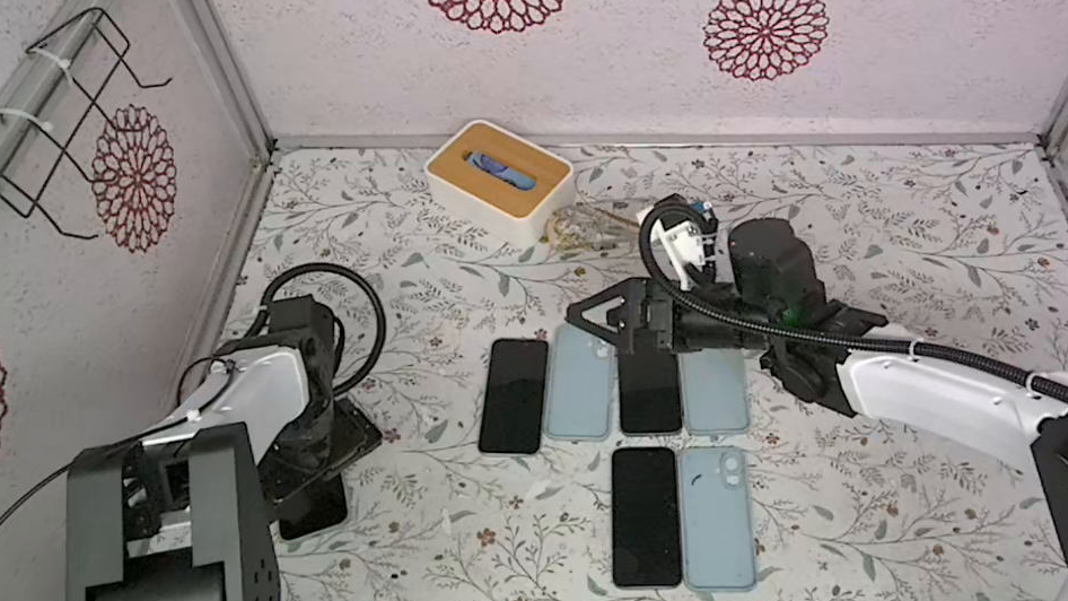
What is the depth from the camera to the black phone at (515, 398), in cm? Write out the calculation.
Physical span ≈ 13.6 cm
Edge pixels: (507, 455), (523, 340)
Span in pixels = √((523 − 507)² + (455 − 340)²) = 116 px
Focal length ≈ 840 px
Depth = focal length × physical span ÷ span in pixels = 840 × 13.6 ÷ 116 = 98.5 cm
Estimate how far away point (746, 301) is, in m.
0.715
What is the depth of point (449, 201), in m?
1.114
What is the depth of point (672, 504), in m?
0.889
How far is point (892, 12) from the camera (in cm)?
112.7
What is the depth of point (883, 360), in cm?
62.3
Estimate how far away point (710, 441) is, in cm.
94.4
